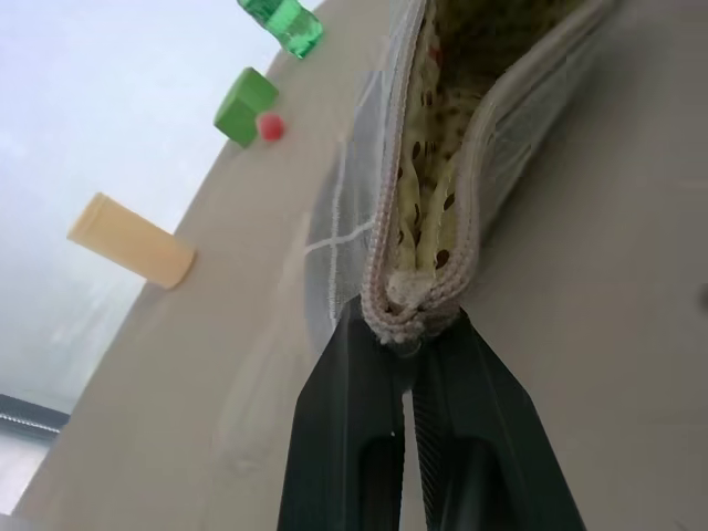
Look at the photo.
The image puts the point at (318, 22) at a depth of 61 cm.
Weighing the point at (278, 129) against the point at (281, 303) for camera distance, the nearer is the point at (281, 303).
The point at (378, 248) has a depth from the camera of 8 cm.
